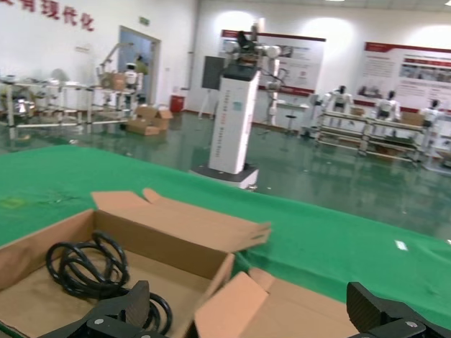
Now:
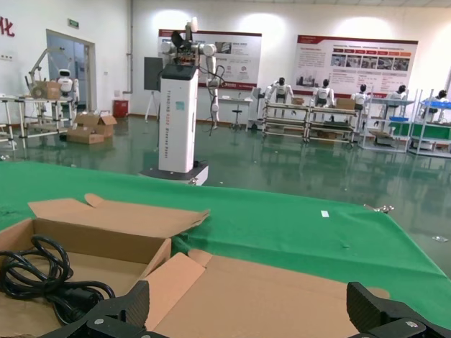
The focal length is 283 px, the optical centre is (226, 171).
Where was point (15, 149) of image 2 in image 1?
[81, 133]
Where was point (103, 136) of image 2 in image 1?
[159, 129]
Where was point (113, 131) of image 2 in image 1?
[168, 125]
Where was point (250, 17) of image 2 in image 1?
[316, 21]
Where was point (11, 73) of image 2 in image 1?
[86, 64]
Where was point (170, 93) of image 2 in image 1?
[228, 92]
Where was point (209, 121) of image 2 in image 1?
[263, 124]
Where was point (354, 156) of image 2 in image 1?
[415, 177]
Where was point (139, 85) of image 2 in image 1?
[197, 83]
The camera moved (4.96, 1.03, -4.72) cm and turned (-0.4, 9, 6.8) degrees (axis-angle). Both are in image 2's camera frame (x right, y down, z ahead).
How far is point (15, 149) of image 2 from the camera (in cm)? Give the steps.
In image 1: (81, 133)
Lens distortion: small
Without the rotation = (81, 133) rotated by (0.4, -9, -6.8) degrees = (15, 149)
Disparity in x = 15 − 15 = 0 px, too small to triangulate
Estimated depth ≈ 394.8 cm
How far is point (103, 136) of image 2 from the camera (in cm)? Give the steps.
In image 1: (159, 129)
Lens distortion: small
Without the rotation = (159, 129) rotated by (0.4, -9, -6.8) degrees = (105, 136)
Disparity in x = 105 − 103 = 2 px, too small to triangulate
Estimated depth ≈ 497.9 cm
